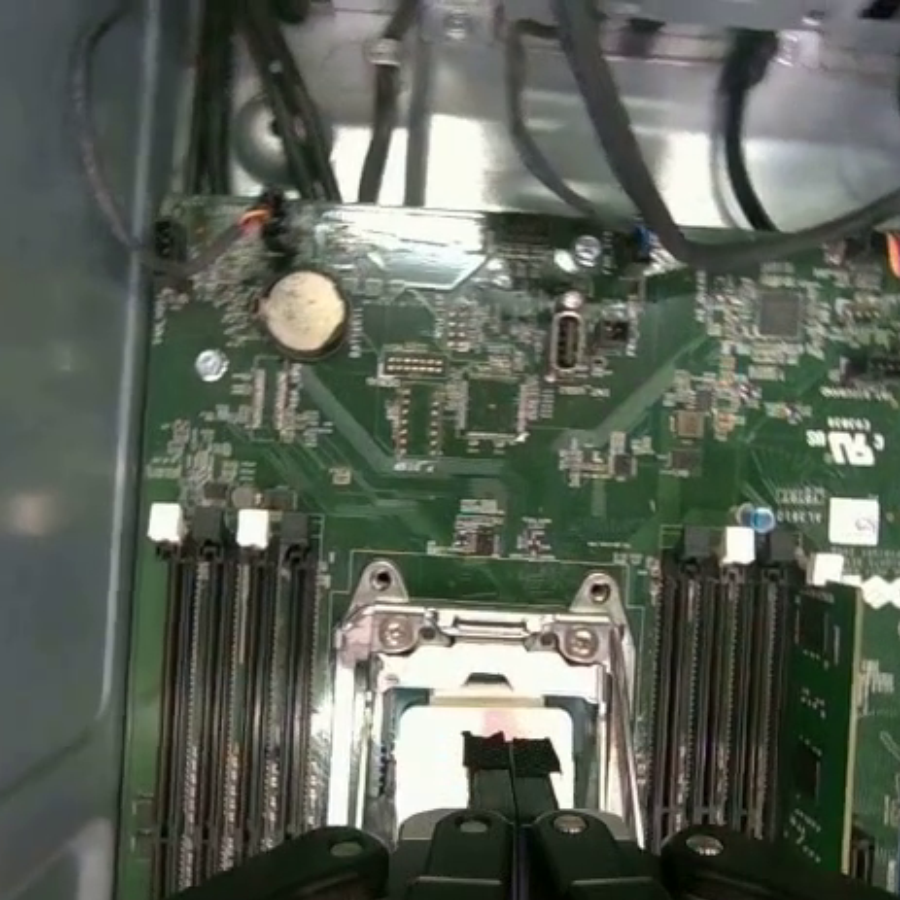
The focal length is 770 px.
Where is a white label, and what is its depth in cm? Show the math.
Pixel: (852, 516)
Edges: (829, 521), (879, 521)
Size in pixels = 879 - 829 = 50 px
True size: about 1.4 cm
Depth = focal length * true size / size in pixels = 770 * 1.4 / 50 = 21.6 cm
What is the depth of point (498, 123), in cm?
21.6
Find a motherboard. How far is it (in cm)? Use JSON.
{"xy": [731, 535], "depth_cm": 18.4}
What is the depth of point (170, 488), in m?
0.198
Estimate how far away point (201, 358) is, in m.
0.197
